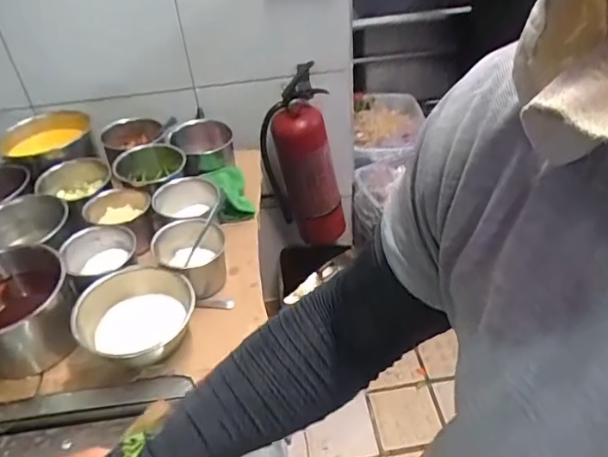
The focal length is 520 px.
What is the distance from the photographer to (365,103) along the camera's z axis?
1.724 m

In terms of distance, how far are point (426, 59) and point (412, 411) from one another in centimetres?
126.1

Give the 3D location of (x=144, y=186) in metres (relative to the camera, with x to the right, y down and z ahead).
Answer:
(-0.295, -0.077, 0.965)

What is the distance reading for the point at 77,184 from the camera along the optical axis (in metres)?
1.042

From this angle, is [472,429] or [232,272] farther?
[232,272]

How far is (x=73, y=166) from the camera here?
1001 millimetres

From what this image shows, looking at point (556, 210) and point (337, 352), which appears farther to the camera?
point (337, 352)

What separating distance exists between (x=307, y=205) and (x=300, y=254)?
27.7cm

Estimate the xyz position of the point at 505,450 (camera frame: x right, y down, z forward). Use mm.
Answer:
(101, 111, 263)

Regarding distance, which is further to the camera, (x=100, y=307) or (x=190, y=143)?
(x=190, y=143)

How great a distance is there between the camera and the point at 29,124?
3.686 ft

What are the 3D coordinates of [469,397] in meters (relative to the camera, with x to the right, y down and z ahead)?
(0.090, 0.092, 0.285)

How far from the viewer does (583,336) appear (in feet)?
0.710

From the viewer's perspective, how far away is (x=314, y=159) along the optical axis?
1268 mm

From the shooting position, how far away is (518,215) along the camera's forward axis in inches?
9.65

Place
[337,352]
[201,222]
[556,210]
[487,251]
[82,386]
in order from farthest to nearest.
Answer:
[201,222]
[82,386]
[337,352]
[487,251]
[556,210]

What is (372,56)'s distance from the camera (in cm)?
168.4

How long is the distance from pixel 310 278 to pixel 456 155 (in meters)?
1.177

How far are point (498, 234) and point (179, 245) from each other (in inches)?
27.98

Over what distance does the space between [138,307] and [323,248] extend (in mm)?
841

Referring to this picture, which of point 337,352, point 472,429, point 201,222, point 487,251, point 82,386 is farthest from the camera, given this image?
point 201,222

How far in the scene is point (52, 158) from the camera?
1047 millimetres

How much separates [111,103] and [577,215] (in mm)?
1224
